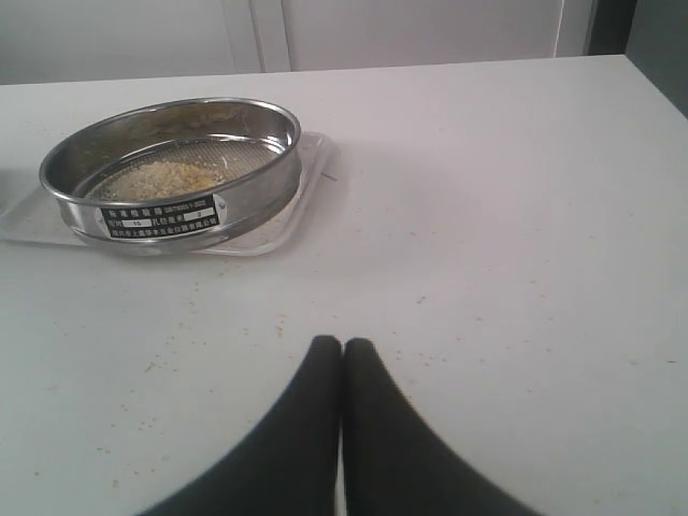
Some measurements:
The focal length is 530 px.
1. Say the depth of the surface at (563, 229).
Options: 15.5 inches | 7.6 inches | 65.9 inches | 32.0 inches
15.5 inches
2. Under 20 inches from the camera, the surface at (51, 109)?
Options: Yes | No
No
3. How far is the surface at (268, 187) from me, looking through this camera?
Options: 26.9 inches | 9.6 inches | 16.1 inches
16.1 inches
